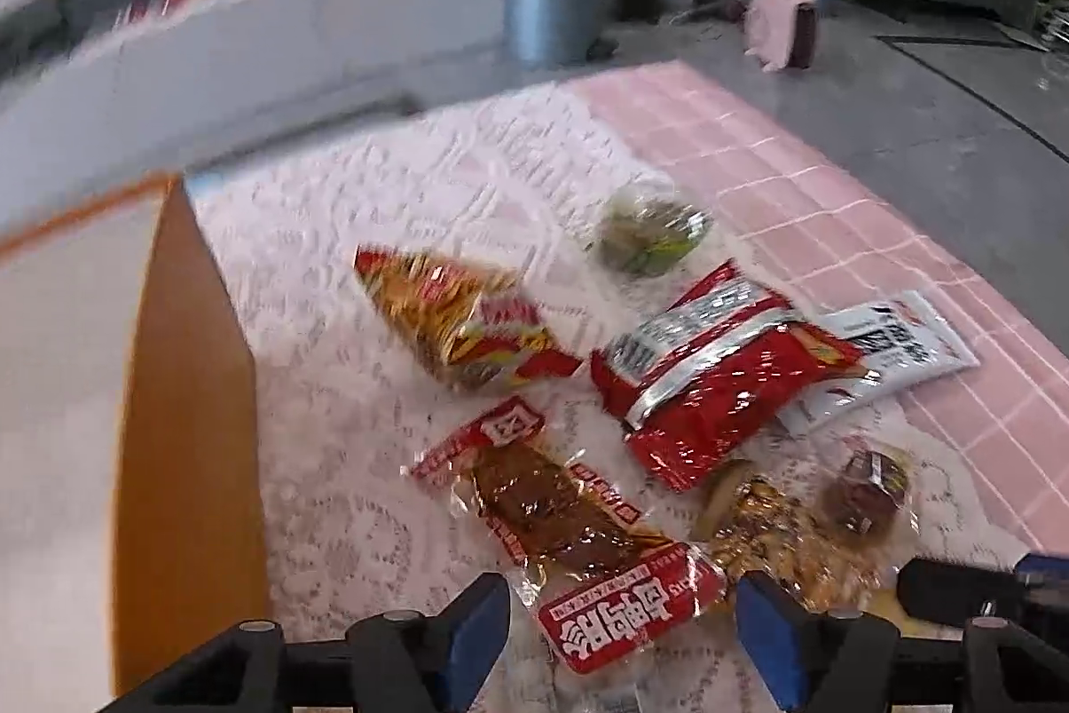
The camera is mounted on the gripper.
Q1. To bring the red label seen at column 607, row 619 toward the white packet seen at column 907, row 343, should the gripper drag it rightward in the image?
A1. yes

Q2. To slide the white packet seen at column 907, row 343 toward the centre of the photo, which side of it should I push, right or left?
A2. right

